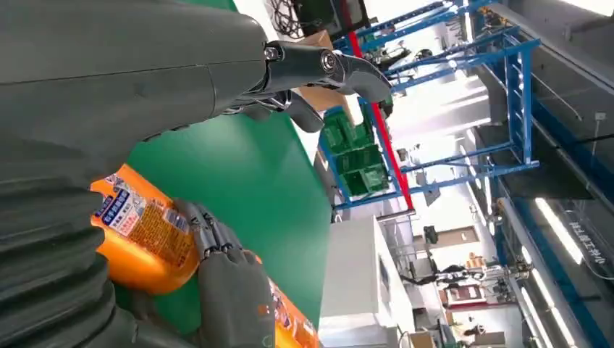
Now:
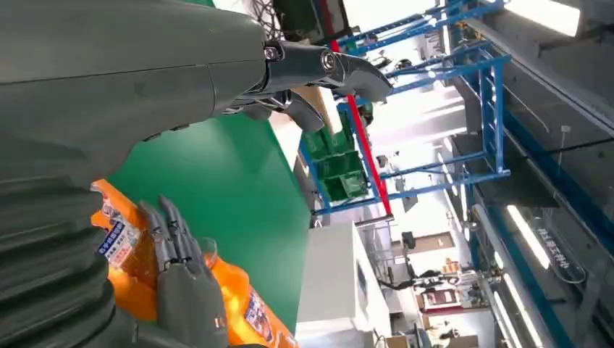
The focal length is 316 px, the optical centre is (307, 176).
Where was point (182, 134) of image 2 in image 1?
[202, 130]
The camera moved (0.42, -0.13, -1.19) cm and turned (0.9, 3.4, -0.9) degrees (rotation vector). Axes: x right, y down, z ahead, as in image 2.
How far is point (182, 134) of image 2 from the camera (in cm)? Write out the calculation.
Match in image 1: (202, 130)
Lens distortion: small
Without the rotation = (202, 130) rotated by (-0.9, -3.4, 0.9) degrees = (182, 132)
Parallax in y = 132 - 134 = -2 px, too small to triangulate
Depth ≈ 50.2 cm
